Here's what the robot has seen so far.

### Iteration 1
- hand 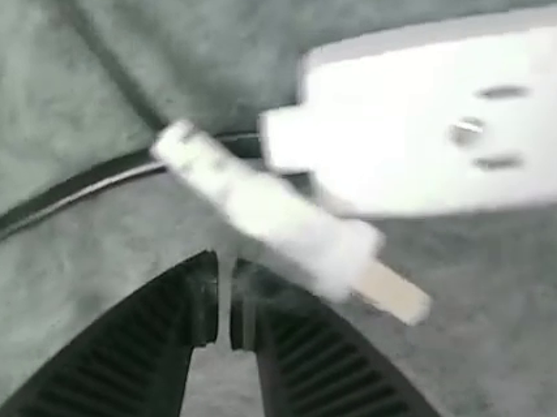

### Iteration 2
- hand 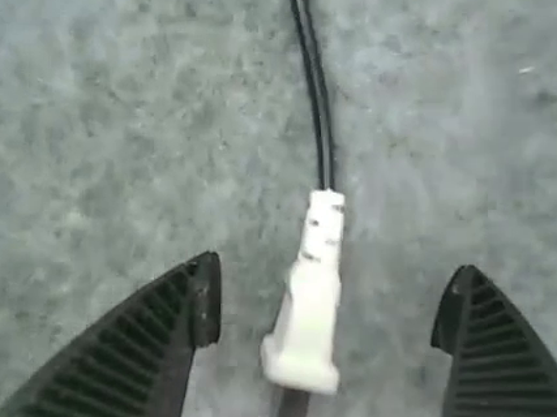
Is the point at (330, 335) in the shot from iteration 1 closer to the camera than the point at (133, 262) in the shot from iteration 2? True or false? true
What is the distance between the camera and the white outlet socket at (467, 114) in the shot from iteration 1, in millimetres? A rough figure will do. about 105 millimeters
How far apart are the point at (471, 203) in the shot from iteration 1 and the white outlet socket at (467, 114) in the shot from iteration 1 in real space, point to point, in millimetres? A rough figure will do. about 18 millimeters
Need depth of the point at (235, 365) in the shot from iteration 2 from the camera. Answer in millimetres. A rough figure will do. about 135 millimeters
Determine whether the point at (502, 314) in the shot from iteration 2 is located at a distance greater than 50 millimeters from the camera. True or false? true
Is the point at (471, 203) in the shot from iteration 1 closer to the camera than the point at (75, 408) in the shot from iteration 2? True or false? false
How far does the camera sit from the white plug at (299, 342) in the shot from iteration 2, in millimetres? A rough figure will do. about 121 millimeters
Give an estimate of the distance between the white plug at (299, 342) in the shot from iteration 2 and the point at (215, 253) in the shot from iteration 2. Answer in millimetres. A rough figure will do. about 25 millimeters
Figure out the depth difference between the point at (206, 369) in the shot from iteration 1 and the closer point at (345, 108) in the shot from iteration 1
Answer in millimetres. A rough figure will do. about 39 millimeters
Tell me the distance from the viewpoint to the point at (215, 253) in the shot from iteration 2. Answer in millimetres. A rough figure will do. about 124 millimeters
